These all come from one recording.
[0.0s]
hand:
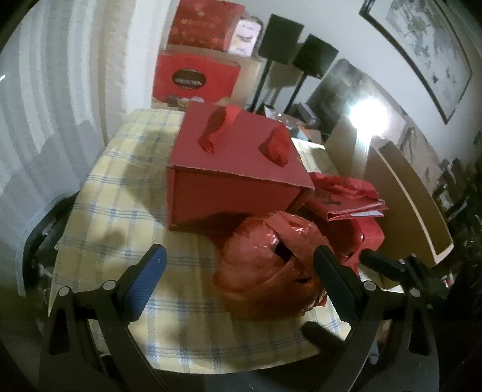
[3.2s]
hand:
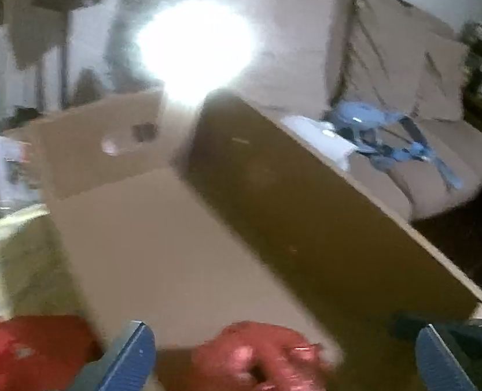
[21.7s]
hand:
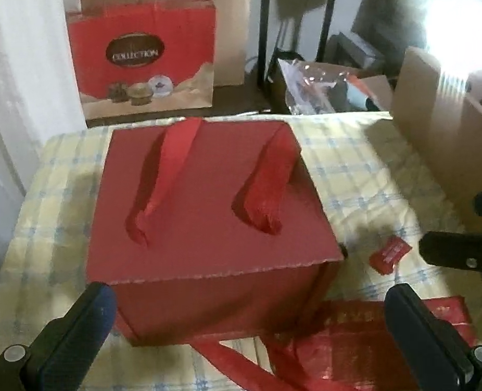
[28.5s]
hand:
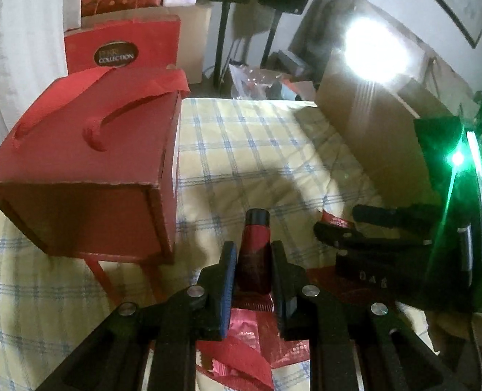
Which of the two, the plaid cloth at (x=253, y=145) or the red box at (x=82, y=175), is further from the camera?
the plaid cloth
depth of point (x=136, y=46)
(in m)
about 0.419 meters
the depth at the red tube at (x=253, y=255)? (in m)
about 0.114 meters
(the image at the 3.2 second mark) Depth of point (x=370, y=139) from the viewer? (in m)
about 1.106 meters
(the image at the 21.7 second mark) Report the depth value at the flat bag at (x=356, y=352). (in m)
about 0.198 meters
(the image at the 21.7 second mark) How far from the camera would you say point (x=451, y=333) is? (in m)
about 0.070 meters
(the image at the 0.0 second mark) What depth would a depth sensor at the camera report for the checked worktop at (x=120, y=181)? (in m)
about 0.200 meters
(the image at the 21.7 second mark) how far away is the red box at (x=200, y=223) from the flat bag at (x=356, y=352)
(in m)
about 0.146 meters
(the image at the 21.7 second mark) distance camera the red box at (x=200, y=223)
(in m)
about 0.158 meters
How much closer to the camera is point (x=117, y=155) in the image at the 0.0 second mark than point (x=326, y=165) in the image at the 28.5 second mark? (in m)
0.046 meters
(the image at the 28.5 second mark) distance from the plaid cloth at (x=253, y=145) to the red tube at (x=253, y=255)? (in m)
about 0.171 meters
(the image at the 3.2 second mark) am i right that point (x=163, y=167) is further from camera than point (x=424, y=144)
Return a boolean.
false
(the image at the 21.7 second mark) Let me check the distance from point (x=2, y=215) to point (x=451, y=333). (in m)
about 0.526 meters
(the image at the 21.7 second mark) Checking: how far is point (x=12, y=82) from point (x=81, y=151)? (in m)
about 0.126 meters
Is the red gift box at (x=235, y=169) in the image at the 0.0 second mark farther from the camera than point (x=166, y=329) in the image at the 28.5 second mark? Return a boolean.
true
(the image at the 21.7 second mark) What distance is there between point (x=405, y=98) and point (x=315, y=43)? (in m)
about 0.848 meters
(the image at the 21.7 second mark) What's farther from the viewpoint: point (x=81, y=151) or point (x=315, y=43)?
point (x=315, y=43)
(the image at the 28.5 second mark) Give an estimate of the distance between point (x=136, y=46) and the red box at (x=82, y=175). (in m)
about 0.525 meters
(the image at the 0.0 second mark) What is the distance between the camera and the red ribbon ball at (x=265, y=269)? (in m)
about 0.122 meters
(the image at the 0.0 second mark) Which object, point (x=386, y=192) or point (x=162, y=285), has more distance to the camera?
point (x=386, y=192)
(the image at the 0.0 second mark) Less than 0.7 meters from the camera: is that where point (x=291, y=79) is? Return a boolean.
false
